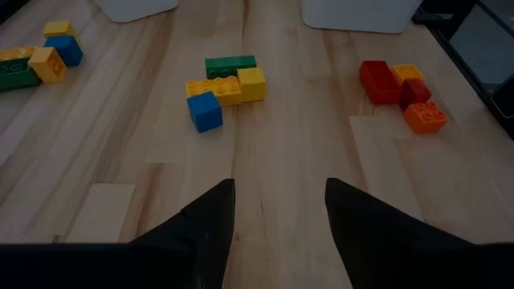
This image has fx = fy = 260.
1. Is the gripper opening of 60 mm too narrow to fit around the blue cube near (204, 105)?
No.
2. The orange block near (426, 119) is the destination. Which way should the green block near (222, 67) be pushed: left or right?
Right.
3. Direction check: does moving the blue cube near (204, 105) to the orange block near (426, 119) mean going left or right in the image?
Right.
4. Ignoring left and right, is the orange block near (426, 119) up or down from the green block near (222, 67) in the picture?
Down.
5. The red block near (377, 79): which way does the green block near (222, 67) have to move to get there, right or left?
Right.
